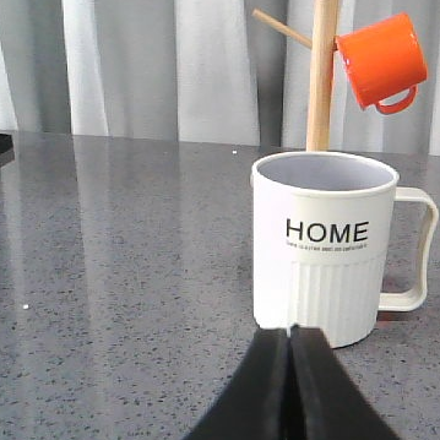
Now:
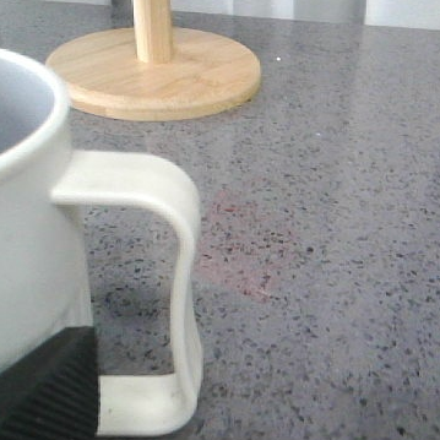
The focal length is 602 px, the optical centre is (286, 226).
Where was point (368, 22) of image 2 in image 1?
[432, 153]
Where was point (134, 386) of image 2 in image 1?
[392, 297]
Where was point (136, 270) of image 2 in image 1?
hidden
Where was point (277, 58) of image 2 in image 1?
hidden
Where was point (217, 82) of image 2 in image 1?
hidden
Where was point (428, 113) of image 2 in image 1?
out of view
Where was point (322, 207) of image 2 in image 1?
out of view
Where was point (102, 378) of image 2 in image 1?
on the gripper
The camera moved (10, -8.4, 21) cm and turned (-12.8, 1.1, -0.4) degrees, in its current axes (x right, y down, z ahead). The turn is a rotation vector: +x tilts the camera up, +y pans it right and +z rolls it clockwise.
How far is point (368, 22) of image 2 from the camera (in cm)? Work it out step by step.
In image 1: (432, 153)
Lens distortion: small
With the camera's turn undone = (432, 153) rotated by (12.8, -1.1, 0.4) degrees = (428, 12)
Disparity in x = 428 - 368 = 60 px
Pixels from centre = 428 - 286 = 142 px
Depth = (focal length * move right - pixels from centre * move ahead) / disparity = (602 * 10 - 142 * 21) / 60 = (6020 - 2982) / 60 = 3038 / 60 = 50.6 cm
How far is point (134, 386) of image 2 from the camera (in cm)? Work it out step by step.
In image 1: (392, 297)
Lens distortion: small
With the camera's turn undone = (392, 297) rotated by (12.8, -1.1, 0.4) degrees = (380, 163)
Disparity in x = 380 - 134 = 246 px
Pixels from centre = 380 - 286 = 94 px
Depth = (focal length * move right - pixels from centre * move ahead) / disparity = (602 * 10 - 94 * 21) / 246 = (6020 - 1974) / 246 = 4046 / 246 = 16.4 cm
